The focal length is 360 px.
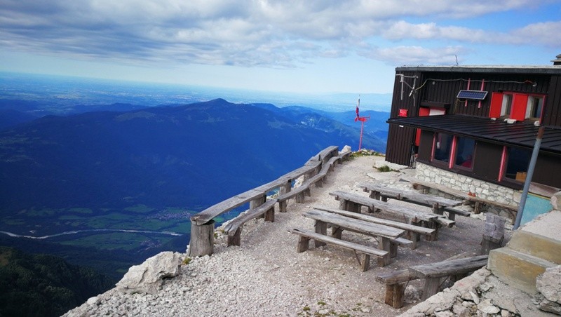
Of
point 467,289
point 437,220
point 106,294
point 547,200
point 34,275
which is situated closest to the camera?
point 467,289

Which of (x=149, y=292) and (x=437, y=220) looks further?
(x=437, y=220)

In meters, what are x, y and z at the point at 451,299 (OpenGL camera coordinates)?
(2.16, -1.78, -4.61)

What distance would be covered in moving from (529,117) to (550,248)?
1196 cm

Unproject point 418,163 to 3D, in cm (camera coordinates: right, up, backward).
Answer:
(592, -22, -1557)

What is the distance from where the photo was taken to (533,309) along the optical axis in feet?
14.0

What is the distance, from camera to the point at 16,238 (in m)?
58.4

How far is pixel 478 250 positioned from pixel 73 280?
784 inches

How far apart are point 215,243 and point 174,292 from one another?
2.41 meters

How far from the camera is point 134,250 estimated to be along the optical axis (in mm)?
60312

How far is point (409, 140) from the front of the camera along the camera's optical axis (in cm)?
1862

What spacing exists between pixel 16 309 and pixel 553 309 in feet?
53.3

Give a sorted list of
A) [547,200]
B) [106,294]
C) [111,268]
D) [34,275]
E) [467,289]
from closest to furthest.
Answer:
1. [467,289]
2. [106,294]
3. [547,200]
4. [34,275]
5. [111,268]

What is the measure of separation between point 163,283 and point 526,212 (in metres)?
10.6

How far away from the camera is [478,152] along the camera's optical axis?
42.8ft

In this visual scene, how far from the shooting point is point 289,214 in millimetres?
11555

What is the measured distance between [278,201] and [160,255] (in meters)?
4.95

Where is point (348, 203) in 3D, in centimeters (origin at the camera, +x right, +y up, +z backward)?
(197, -130, -1061)

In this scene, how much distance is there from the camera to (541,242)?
15.7 feet

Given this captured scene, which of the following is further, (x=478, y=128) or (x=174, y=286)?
(x=478, y=128)

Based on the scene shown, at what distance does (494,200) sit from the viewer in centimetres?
1260

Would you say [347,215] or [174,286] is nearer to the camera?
[174,286]

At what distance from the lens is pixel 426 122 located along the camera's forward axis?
50.0ft
